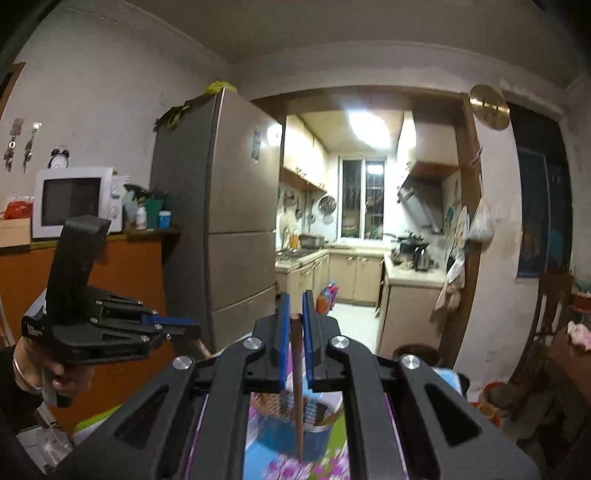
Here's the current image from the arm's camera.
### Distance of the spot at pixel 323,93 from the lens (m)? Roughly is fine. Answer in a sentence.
That's 1.3 meters.

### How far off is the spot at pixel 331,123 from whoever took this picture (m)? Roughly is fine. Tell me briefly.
2.4 meters from the camera.

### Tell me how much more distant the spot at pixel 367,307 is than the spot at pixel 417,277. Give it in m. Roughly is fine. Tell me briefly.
Around 1.5 meters deeper.

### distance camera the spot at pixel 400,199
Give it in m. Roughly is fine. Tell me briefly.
3.1 meters from the camera.

